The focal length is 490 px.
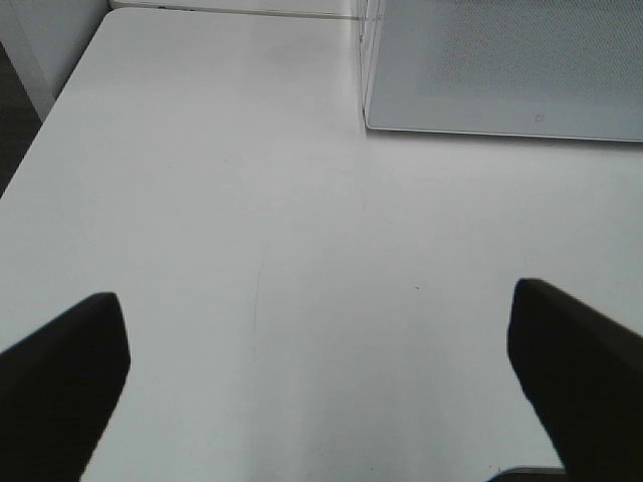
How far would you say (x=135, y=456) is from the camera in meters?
0.326

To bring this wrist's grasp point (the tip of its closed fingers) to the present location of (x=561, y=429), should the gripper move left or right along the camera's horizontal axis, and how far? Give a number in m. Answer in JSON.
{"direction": "right", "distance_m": 0.050}

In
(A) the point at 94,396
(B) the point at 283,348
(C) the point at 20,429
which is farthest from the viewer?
(B) the point at 283,348

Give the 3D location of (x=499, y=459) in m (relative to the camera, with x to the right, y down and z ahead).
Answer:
(0.120, 0.161, 0.335)

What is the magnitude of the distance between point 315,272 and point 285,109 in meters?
0.222

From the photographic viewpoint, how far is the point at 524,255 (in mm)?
443

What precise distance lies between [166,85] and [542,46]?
40.1 centimetres

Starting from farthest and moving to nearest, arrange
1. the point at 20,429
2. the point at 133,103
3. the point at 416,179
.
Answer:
1. the point at 133,103
2. the point at 416,179
3. the point at 20,429

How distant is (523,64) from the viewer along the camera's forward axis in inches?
18.23

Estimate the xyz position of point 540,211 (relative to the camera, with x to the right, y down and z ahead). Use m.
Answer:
(0.211, -0.007, 0.477)

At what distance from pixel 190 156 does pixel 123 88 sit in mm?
143

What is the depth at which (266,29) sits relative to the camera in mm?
670

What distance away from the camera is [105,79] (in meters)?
0.585

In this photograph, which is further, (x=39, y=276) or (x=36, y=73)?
(x=36, y=73)

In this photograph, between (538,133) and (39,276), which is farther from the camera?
(538,133)

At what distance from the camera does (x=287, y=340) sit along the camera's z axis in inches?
15.05

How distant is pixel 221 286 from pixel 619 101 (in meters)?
0.421

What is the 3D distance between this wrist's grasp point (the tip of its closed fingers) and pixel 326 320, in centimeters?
27.8

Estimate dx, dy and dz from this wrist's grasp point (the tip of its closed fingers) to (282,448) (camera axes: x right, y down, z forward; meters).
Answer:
(-0.024, 0.121, 0.212)

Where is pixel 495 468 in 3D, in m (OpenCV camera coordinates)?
(0.116, 0.165, 0.331)

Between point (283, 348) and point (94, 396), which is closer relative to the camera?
point (94, 396)

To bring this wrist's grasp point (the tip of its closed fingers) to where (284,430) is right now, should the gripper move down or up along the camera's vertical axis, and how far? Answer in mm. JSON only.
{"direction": "down", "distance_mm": 112}

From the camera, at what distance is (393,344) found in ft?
1.258

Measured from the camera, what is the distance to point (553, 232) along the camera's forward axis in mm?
461

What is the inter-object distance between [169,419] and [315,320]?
126 mm

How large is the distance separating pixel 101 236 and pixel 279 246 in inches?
6.15

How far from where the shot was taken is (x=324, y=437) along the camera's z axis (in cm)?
33.8
